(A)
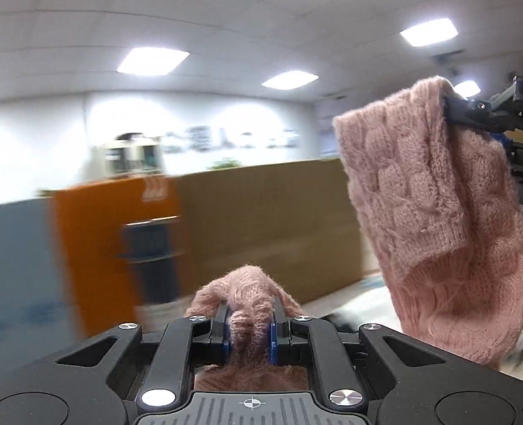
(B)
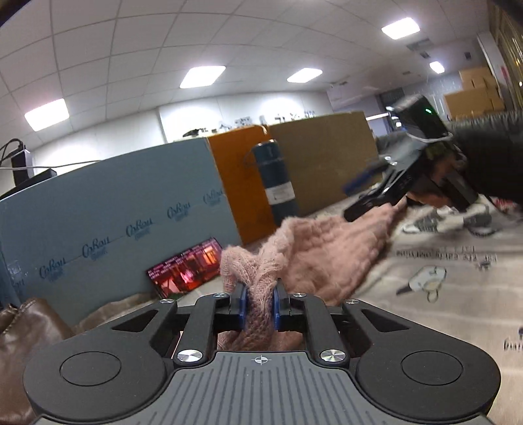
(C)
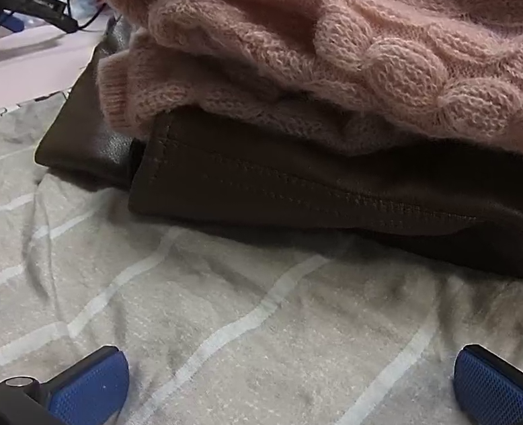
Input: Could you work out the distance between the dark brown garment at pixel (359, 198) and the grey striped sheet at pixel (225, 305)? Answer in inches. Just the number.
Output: 2.2
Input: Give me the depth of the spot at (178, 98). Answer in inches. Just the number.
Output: 6.8
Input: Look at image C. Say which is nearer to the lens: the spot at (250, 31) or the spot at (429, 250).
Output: spot at (250, 31)
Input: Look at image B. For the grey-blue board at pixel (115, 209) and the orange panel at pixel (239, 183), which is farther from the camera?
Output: orange panel
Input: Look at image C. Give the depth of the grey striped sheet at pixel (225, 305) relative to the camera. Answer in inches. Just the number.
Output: 6.4
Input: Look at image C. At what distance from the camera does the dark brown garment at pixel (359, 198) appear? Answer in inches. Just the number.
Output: 6.4
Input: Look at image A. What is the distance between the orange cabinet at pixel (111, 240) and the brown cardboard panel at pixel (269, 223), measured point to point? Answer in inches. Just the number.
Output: 11.4
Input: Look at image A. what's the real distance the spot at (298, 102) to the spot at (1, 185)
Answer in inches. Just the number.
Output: 202.8
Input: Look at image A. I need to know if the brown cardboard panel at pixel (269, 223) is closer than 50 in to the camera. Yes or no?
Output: yes
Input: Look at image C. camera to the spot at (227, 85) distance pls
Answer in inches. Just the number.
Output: 6.8
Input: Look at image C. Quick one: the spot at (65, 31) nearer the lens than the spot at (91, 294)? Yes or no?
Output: no
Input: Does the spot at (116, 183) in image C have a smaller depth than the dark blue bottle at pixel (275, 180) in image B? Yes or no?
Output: yes
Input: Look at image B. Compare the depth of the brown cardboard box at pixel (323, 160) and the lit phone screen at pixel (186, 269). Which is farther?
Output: brown cardboard box
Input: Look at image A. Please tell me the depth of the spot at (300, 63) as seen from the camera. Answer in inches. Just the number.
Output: 161.3
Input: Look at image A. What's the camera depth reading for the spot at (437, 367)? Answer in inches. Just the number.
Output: 2.5
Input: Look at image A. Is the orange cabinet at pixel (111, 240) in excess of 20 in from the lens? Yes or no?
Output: no
